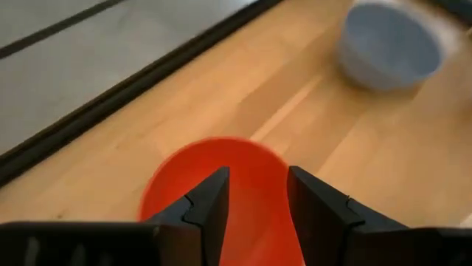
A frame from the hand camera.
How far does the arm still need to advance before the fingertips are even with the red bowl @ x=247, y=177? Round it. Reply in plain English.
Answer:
Around 14 centimeters to go.
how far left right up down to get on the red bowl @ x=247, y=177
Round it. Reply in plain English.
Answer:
Move 0 centimeters to the left and 8 centimeters down to align with the red bowl @ x=247, y=177.
